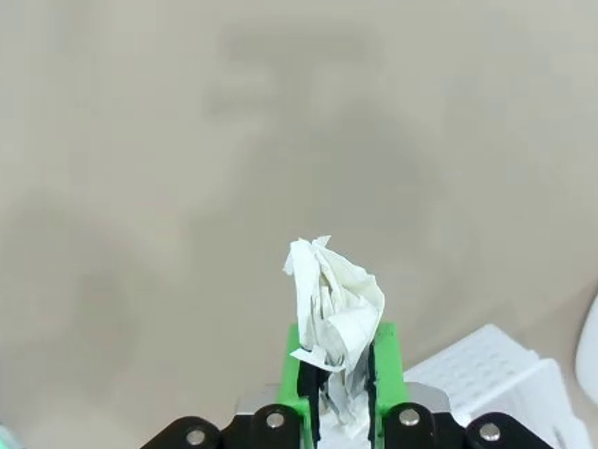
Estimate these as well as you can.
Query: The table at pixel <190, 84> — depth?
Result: 10.5 inches
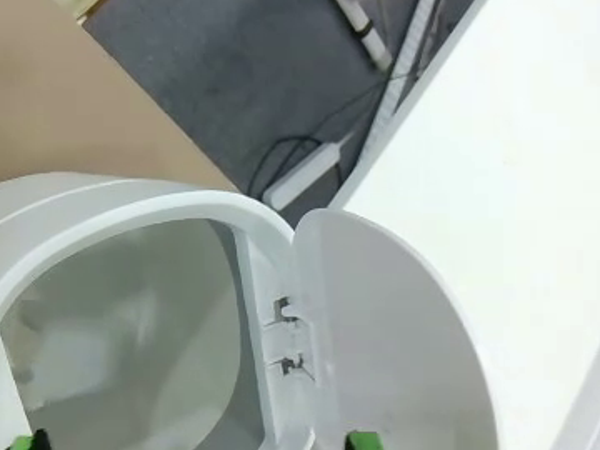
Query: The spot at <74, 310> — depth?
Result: 11.2 inches
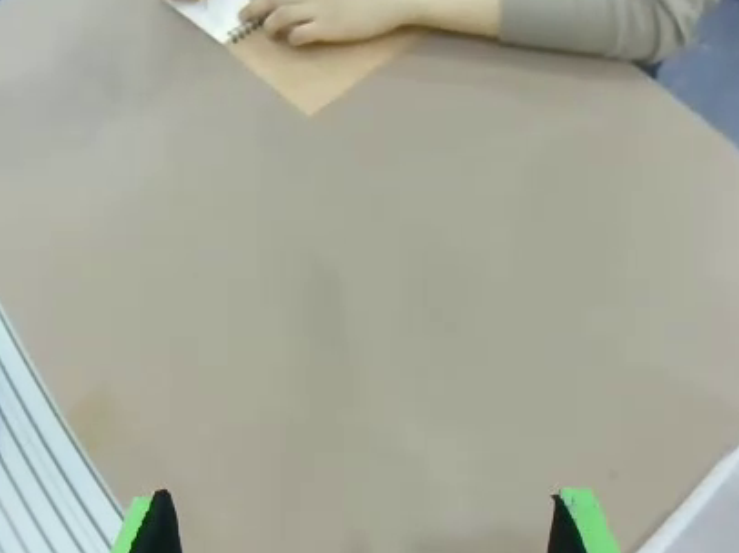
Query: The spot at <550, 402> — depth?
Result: 18.3 inches
